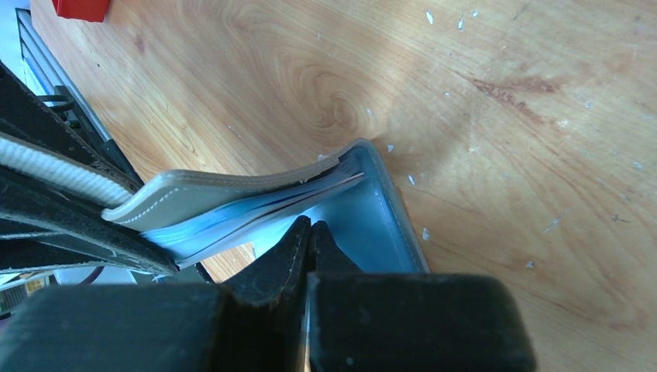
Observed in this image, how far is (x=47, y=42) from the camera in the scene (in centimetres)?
42.9

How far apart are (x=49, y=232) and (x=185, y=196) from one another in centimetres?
5.4

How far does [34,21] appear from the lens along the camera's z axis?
45.3 cm

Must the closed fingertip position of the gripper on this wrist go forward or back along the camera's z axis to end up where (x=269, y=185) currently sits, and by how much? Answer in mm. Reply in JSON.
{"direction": "back", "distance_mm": 37}

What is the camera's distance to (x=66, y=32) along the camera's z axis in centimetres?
36.7

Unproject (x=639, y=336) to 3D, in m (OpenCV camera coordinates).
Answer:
(0.083, 0.040, 0.088)

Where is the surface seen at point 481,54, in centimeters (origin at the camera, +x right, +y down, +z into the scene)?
(4.7, -3.9, 10.0)

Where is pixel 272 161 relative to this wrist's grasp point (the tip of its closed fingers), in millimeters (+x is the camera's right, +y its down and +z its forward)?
(-22, -30, 25)

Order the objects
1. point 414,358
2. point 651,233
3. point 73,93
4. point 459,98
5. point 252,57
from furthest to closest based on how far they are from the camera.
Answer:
1. point 73,93
2. point 252,57
3. point 459,98
4. point 651,233
5. point 414,358

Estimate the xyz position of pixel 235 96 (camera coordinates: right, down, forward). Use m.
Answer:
(-0.049, -0.048, 0.184)

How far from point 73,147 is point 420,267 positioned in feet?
0.410

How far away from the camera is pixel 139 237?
11.5 centimetres

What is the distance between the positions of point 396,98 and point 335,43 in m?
0.036

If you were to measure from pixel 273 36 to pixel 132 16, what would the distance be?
16.5cm

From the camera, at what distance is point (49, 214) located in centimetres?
9.9

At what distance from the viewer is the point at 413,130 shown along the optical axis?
0.390ft

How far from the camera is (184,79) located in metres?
0.217

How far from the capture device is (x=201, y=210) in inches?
4.35

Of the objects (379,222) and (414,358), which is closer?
(414,358)

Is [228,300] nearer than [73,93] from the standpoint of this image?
Yes

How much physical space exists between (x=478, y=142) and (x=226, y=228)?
0.092 m

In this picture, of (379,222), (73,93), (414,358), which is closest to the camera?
(414,358)

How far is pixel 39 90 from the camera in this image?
504 millimetres

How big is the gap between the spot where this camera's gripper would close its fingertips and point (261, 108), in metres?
0.067

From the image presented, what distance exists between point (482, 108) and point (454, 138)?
1.2 cm

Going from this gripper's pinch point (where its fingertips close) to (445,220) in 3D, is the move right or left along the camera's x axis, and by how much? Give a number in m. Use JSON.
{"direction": "right", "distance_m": 0.048}
